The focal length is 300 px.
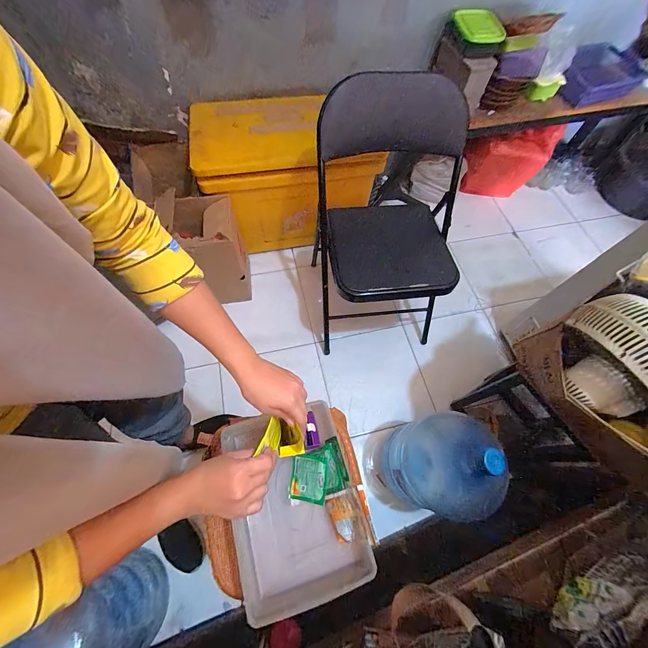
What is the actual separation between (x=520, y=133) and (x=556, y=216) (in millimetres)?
545

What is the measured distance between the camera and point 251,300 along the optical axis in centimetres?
133.7

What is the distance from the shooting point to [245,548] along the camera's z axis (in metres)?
0.49

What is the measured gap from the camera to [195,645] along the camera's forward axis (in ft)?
2.63

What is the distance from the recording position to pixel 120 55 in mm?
1005

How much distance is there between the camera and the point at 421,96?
775mm

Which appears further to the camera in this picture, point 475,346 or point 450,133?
point 475,346

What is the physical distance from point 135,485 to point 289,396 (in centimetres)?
19.8

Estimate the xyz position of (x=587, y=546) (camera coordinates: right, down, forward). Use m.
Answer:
(0.493, 0.415, 0.552)

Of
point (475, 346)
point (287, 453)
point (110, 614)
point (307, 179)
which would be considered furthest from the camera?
point (475, 346)

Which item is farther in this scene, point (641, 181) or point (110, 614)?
point (641, 181)

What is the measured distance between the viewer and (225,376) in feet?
3.86

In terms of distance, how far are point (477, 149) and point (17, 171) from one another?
1.61 m

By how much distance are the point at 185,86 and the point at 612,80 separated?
1.68m

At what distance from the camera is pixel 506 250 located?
1.50m

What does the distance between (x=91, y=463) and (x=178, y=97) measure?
137.1 centimetres

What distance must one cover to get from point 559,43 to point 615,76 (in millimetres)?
362

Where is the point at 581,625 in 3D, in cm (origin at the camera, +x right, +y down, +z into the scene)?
(39.4, 46.0, 45.2)

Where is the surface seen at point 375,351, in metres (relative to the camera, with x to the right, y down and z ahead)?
(0.223, 0.119, 1.286)

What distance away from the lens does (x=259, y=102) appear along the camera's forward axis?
1138mm

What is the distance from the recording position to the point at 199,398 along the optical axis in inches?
45.42

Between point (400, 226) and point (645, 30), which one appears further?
point (645, 30)

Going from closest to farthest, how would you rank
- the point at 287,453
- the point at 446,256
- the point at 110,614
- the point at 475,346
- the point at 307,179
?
the point at 287,453 → the point at 110,614 → the point at 446,256 → the point at 307,179 → the point at 475,346
